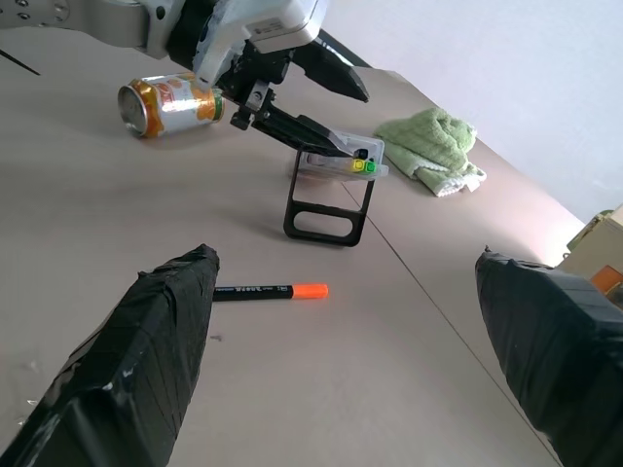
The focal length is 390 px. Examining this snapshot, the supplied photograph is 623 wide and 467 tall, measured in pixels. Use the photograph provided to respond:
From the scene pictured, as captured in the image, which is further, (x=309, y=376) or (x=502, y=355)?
(x=309, y=376)

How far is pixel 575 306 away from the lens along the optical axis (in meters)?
0.064

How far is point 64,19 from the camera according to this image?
237mm

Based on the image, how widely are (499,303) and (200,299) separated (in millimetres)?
67

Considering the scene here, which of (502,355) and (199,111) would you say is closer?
(502,355)

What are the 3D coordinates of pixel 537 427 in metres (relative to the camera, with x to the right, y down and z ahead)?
(0.045, 0.037, 0.073)

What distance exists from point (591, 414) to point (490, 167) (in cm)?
64.1

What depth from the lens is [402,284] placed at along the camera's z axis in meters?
0.346

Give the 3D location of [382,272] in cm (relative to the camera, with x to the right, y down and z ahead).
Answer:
(6.9, 3.6, 34.8)

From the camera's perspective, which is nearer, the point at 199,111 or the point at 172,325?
the point at 172,325

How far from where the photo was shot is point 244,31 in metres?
0.211

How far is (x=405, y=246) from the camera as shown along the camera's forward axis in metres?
0.393

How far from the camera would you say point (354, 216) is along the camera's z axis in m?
0.339

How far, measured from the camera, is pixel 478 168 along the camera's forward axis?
57.6 centimetres

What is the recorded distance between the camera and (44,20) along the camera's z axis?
0.772 ft

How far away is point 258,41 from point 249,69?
47 millimetres

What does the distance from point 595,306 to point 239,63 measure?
251 mm

